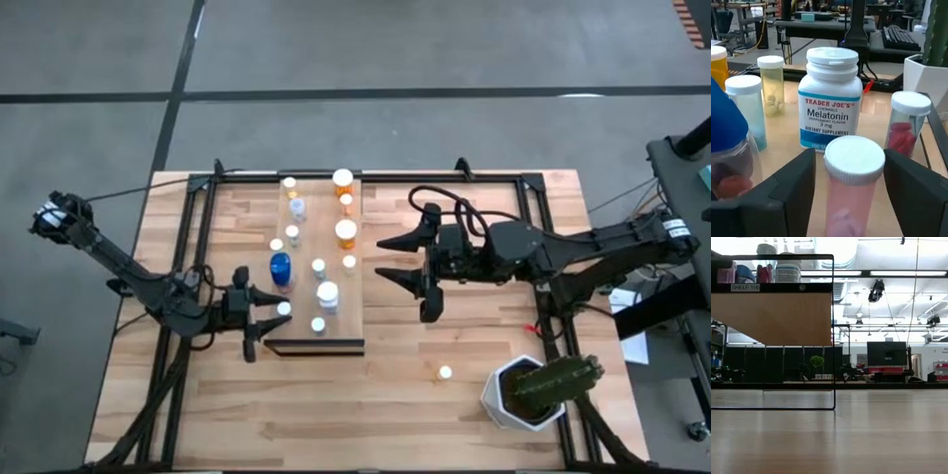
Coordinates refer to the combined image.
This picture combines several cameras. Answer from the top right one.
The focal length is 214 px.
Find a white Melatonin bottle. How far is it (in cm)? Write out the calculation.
Position in the image: (830, 99)
Edges: (798, 99), (861, 99)
Apparent size = 861 - 798 = 63 px
True size: about 4.9 cm
Depth = focal length * true size / apparent size = 214 * 4.9 / 63 = 16.6 cm
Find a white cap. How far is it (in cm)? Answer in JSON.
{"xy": [854, 178], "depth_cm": 8.1}
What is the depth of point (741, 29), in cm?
409.8
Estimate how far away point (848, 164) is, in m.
0.084
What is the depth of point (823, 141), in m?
0.177
